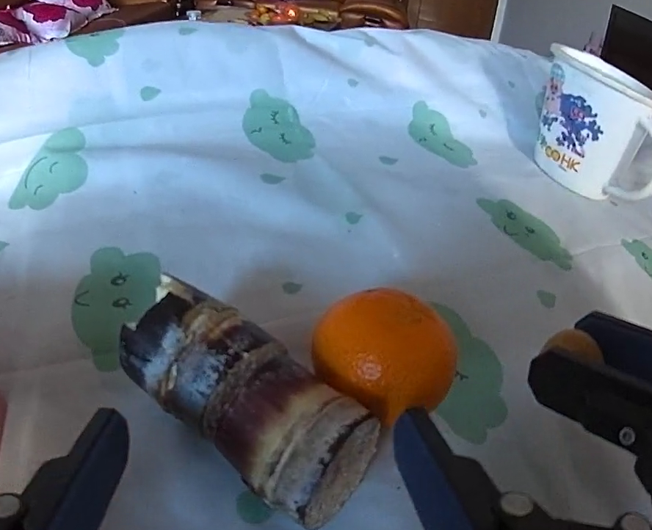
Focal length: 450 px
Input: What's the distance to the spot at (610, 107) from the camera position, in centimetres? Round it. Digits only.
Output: 25
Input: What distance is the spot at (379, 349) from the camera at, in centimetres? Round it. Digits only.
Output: 13
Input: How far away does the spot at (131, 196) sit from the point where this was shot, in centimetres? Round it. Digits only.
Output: 22
